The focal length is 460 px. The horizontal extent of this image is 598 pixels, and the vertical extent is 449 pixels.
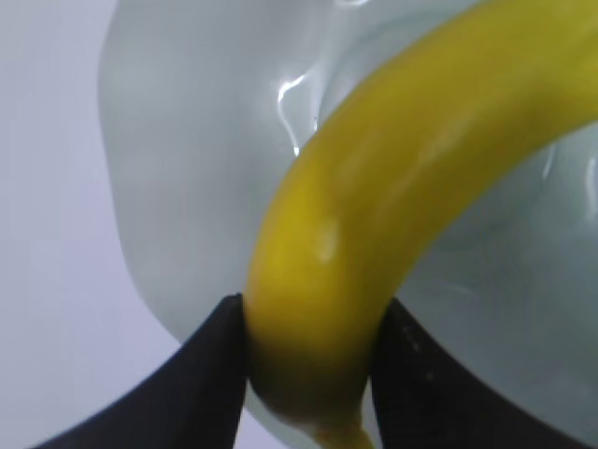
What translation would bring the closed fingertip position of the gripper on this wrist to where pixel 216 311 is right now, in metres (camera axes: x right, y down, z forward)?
(-0.022, -0.007, -0.012)

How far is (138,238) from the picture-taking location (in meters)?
0.22

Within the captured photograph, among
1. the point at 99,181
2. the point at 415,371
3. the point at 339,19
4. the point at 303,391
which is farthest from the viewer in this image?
the point at 99,181

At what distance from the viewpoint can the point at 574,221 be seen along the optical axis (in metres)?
0.17

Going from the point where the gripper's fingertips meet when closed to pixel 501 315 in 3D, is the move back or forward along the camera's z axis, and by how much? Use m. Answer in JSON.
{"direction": "forward", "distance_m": 0.062}

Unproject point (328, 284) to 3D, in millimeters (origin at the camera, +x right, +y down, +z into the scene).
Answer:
(6, 16, 96)

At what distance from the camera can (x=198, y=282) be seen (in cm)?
21.5

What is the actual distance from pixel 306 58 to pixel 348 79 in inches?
0.76

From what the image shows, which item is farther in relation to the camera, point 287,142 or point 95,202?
point 95,202

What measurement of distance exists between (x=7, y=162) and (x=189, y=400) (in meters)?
0.21

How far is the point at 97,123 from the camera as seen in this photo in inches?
8.55

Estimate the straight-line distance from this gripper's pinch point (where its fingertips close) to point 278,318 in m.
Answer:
0.02

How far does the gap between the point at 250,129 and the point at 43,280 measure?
0.13m

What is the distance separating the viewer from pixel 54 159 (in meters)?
0.22

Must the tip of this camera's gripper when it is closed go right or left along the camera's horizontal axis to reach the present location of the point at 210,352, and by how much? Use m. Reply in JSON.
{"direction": "left", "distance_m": 0.019}

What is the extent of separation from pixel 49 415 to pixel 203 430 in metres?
0.21

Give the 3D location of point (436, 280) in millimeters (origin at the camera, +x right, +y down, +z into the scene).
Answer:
(56, 30, 187)

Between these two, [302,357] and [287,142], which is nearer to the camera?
[302,357]

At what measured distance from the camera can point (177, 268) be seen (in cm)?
21.7

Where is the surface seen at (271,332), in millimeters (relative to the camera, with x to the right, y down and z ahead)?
(-6, 28, 101)

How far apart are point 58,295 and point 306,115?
0.502ft

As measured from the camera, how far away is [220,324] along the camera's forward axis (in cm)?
10.0

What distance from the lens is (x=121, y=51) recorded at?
211 mm

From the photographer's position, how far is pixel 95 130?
0.22 m

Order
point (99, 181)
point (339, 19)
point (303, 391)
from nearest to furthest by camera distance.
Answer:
1. point (303, 391)
2. point (339, 19)
3. point (99, 181)

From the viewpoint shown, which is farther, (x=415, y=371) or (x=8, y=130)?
(x=8, y=130)

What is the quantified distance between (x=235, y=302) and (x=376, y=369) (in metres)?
0.04
